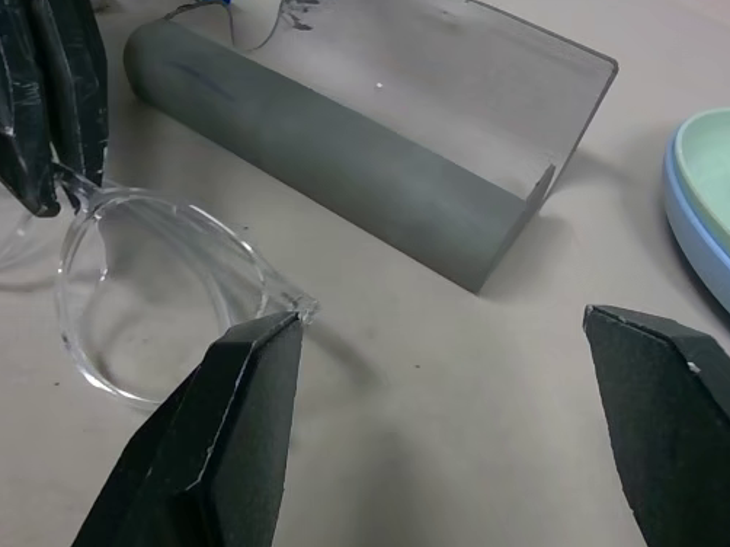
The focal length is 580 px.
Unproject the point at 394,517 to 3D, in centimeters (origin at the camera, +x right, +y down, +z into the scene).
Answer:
(0.7, 5.5, 13.0)

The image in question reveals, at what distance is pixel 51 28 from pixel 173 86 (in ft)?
0.257

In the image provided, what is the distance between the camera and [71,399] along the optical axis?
0.134m

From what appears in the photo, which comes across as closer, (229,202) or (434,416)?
(434,416)

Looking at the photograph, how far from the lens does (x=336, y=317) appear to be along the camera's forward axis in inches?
6.56

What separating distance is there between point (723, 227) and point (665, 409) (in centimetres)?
13.7

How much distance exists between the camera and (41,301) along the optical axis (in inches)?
5.88

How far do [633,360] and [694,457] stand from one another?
0.018 metres

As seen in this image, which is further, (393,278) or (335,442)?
(393,278)

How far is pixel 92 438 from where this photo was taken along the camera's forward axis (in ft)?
0.424

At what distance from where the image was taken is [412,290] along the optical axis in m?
0.180

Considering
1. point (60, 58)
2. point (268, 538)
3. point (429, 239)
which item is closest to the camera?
point (268, 538)

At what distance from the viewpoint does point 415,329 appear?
0.556 ft

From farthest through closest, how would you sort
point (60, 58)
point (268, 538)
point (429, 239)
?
point (429, 239), point (60, 58), point (268, 538)

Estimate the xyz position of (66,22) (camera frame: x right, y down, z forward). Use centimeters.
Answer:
(-6.7, -5.6, 12.8)

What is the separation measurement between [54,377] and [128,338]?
0.019 meters

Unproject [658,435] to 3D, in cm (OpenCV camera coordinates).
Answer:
(4.0, 2.2, 7.6)

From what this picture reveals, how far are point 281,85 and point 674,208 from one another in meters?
0.146

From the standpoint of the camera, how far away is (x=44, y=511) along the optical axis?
0.117 meters

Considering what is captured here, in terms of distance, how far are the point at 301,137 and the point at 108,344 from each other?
0.087m

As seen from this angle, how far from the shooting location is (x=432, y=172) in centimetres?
17.9

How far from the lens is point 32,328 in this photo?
14.4 centimetres

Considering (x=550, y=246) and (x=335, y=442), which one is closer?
(x=335, y=442)
